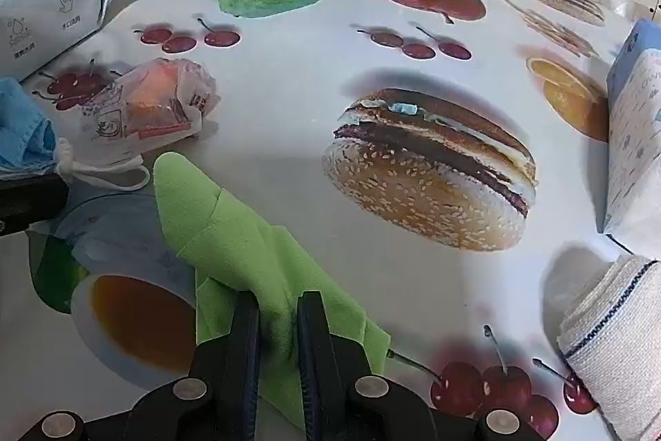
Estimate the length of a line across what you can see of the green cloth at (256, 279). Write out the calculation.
Real size ~ 4.3 cm
Endpoints: (197, 338), (296, 241)
Size in the image = sqrt((296 - 197)**2 + (338 - 241)**2) = 139 px
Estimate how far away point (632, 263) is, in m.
0.092
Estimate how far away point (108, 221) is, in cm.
15.4
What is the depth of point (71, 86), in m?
0.212
